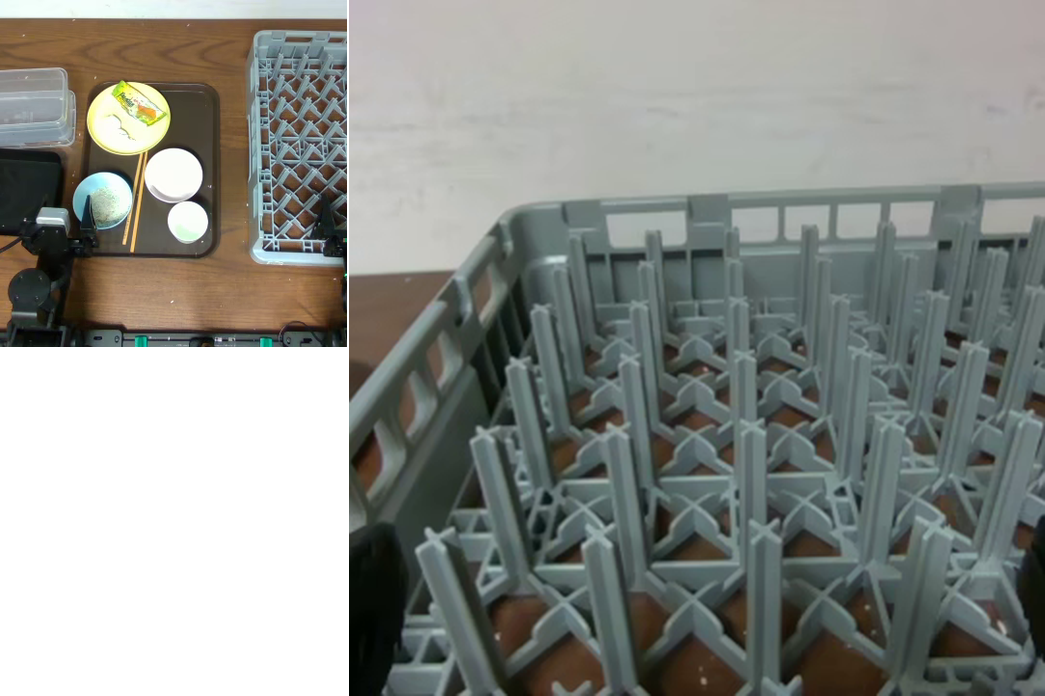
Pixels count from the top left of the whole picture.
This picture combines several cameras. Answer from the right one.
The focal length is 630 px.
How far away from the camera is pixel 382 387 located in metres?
0.266

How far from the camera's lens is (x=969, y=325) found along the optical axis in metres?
0.467

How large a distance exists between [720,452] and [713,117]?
32.4cm

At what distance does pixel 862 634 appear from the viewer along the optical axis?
25.9cm

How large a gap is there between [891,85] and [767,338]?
27.4 centimetres

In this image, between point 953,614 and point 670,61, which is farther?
point 670,61

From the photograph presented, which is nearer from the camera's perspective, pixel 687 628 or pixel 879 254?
pixel 687 628

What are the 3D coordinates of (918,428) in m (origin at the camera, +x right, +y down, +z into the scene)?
(0.129, 0.047, 0.364)

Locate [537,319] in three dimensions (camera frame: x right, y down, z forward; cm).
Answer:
(-8.5, -1.5, 33.8)

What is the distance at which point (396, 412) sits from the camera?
27.8 cm

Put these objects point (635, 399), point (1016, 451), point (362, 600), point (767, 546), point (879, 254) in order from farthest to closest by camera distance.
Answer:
point (879, 254) → point (635, 399) → point (1016, 451) → point (767, 546) → point (362, 600)

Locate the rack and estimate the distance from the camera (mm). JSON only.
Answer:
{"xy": [826, 486], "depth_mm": 323}

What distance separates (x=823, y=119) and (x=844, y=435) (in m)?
0.350

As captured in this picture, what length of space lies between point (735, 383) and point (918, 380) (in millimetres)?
132

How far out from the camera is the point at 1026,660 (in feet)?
0.778

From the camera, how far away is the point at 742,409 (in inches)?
11.67

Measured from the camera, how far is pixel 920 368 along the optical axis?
1.173ft

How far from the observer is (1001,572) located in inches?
10.71
